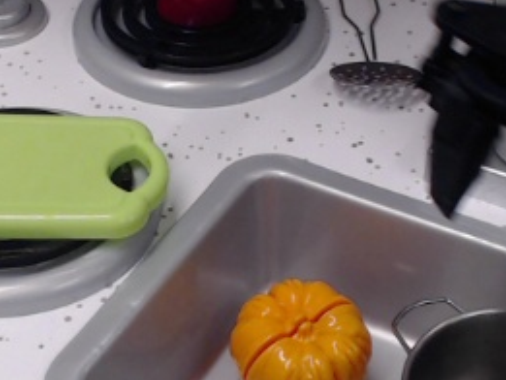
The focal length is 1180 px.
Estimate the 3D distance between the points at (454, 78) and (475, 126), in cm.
1.6
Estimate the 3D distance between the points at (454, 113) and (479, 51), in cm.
2.0
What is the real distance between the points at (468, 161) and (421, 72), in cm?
3.1
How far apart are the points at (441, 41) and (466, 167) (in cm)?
4.1
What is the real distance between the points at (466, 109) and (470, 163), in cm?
2.9
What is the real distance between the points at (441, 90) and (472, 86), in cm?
1.5
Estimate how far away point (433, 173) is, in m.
0.371
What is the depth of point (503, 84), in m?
0.350
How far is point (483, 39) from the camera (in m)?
0.333
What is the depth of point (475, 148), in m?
0.364
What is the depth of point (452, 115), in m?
0.348
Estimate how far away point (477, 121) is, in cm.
34.5
